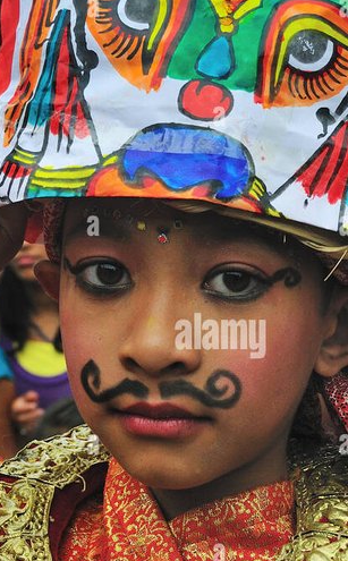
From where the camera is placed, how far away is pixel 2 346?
5015 mm

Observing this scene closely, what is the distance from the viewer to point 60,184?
162cm

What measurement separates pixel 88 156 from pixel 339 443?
0.72 m

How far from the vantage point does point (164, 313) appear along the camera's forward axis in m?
1.58

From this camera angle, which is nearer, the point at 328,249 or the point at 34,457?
the point at 328,249

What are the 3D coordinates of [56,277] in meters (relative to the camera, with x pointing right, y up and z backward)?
(-0.21, 0.01, -1.99)

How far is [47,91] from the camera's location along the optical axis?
66.7 inches

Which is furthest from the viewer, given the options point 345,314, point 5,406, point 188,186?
point 5,406

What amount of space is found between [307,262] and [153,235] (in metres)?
0.25

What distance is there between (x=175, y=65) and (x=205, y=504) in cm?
71

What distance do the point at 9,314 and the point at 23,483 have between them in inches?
123

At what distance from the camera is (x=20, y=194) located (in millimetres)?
1661

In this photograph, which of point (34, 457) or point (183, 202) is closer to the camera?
point (183, 202)

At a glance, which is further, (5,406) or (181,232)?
(5,406)

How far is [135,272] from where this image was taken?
164 centimetres

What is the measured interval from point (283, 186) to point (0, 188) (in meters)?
0.43

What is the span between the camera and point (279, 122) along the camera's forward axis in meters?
1.62

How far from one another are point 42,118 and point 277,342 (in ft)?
1.60

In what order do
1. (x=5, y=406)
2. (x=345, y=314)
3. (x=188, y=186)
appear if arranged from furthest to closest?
(x=5, y=406) → (x=345, y=314) → (x=188, y=186)

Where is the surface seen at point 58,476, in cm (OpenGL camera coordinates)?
(-21, -35, -198)

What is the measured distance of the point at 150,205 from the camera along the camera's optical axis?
63.8 inches

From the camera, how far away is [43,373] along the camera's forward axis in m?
4.84

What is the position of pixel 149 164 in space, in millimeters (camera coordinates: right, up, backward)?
(-35, 161, -1574)
